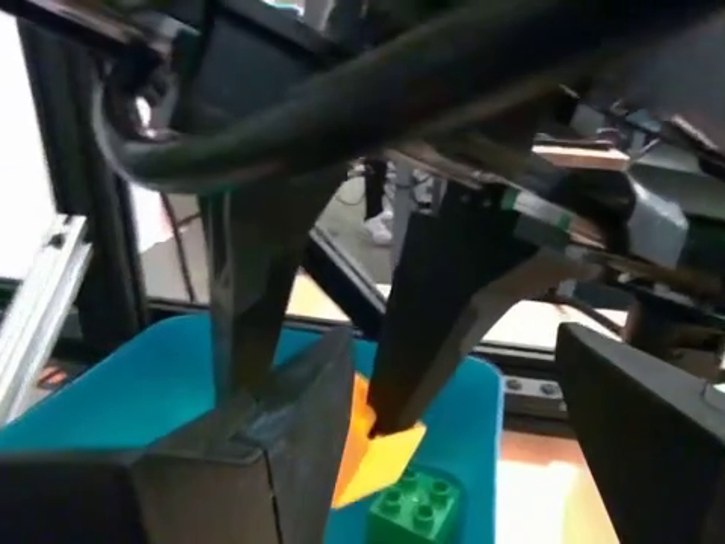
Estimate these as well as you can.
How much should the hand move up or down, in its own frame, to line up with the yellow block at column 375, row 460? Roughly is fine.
0.04 m down

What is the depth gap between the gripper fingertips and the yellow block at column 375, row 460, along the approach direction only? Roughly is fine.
0.01 m

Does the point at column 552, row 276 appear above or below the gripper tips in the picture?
above

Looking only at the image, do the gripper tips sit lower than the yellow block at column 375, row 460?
no

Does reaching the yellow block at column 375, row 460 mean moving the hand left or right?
left

